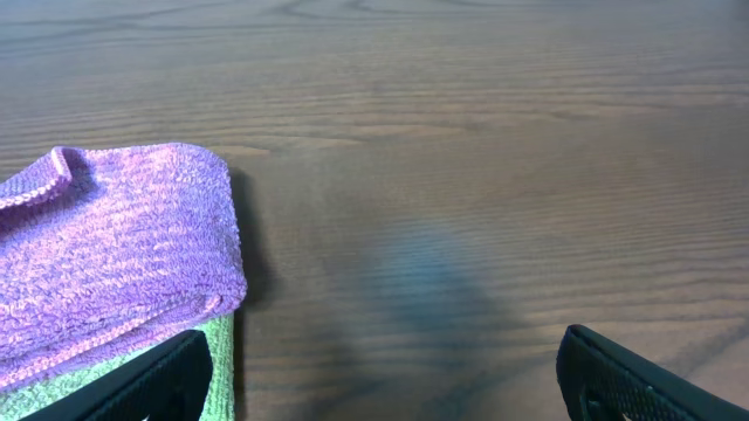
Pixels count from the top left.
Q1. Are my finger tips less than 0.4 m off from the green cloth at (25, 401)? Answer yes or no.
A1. yes

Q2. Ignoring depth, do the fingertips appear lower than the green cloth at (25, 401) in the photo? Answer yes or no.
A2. no

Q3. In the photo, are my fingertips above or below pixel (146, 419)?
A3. above

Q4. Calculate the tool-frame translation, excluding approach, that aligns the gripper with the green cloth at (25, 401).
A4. left: 0.152 m, then down: 0.074 m

